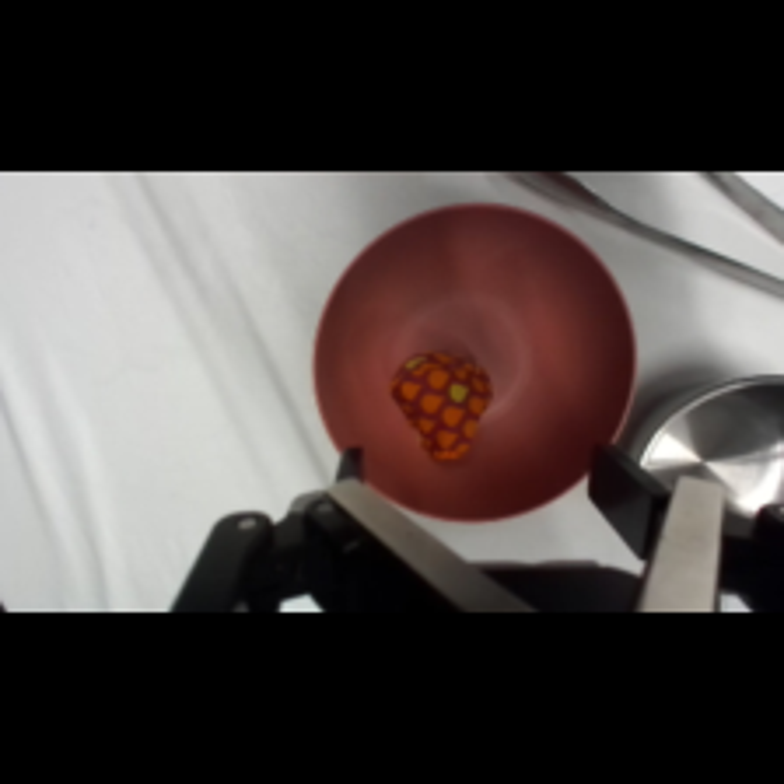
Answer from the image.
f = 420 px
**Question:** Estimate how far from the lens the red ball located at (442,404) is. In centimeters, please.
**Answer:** Around 27.7 cm.

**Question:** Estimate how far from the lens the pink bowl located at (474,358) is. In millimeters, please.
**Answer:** 285 mm from the camera.

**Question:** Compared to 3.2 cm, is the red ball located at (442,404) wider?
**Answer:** yes

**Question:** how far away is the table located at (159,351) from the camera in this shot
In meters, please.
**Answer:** 0.308 m or so.

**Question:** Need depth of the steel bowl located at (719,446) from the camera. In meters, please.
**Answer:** 0.278 m from the camera.

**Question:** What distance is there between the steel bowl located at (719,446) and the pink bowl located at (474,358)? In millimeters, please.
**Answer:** I'd say 170 mm.

